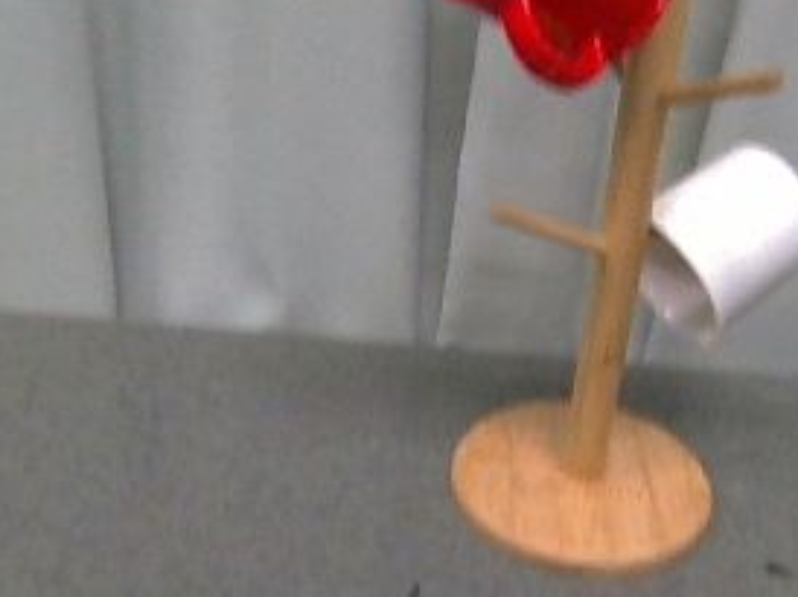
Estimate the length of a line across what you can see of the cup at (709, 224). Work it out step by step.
True size ≈ 6.3 cm
Endpoints: (676, 185), (766, 292)
Size in pixels = √((766 - 676)² + (292 - 185)²) = 140 px
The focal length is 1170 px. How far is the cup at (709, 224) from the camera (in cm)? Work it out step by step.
Distance = focal length × true size / size in pixels = 1170 × 6.3 / 140 = 52.6 cm
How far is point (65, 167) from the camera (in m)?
0.673
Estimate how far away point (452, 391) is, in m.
0.674
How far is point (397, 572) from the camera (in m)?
0.538
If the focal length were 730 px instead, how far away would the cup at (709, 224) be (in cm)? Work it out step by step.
Distance = focal length × true size / size in pixels = 730 × 6.3 / 140 = 32.9 cm
